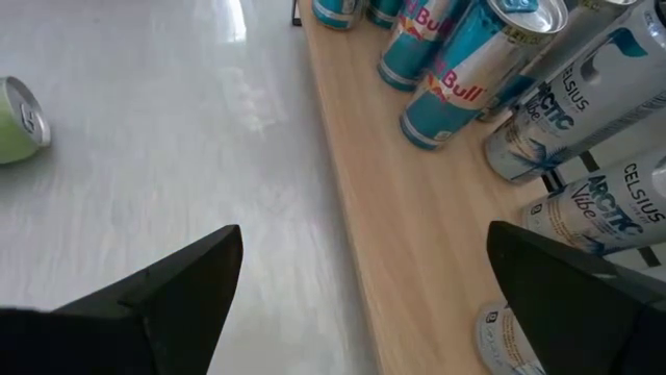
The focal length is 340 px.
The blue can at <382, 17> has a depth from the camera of 34.1 centimeters.
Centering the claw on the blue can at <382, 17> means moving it 4.0 centimeters right and 9.8 centimeters up.
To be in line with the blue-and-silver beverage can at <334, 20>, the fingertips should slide 0.9 centimeters left.
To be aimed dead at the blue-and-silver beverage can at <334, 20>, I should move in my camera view up.
